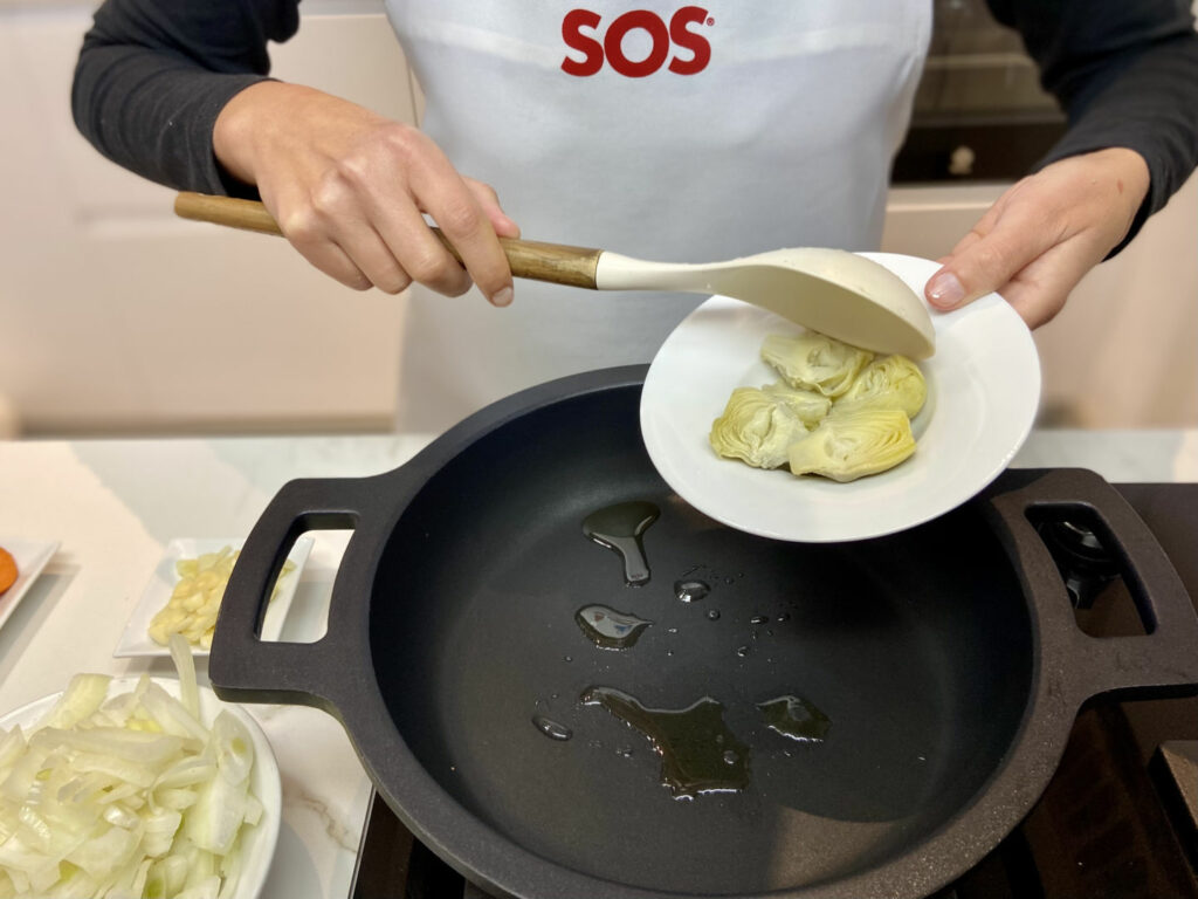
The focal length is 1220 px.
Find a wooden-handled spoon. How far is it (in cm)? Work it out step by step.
Pixel: (756, 278)
Edges: (176, 205), (930, 318)
Span in the image = √((930 - 176)² + (318 - 205)²) = 762 px
True span ≈ 34.9 cm
Depth = focal length · true span / span in the image = 1220 · 34.9 / 762 = 55.9 cm
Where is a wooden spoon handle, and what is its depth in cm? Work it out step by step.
Pixel: (516, 252)
Edges: (176, 205), (592, 269)
Span in the image = √((592 - 176)² + (269 - 205)²) = 421 px
True span ≈ 19.6 cm
Depth = focal length · true span / span in the image = 1220 · 19.6 / 421 = 56.8 cm
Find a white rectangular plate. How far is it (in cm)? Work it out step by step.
Pixel: (170, 578)
Edges: (125, 626), (307, 558)
Span in the image = √((307 - 125)² + (626 - 558)²) = 194 px
True span ≈ 9.8 cm
Depth = focal length · true span / span in the image = 1220 · 9.8 / 194 = 61.6 cm
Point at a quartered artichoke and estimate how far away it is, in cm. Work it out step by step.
Pixel: (854, 444)
Edges: (790, 460), (909, 430)
Span in the image = √((909 - 790)² + (460 - 430)²) = 123 px
True span ≈ 5.5 cm
Depth = focal length · true span / span in the image = 1220 · 5.5 / 123 = 54.6 cm
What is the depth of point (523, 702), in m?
0.542
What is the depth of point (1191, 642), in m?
0.469
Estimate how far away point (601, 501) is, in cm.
64.1
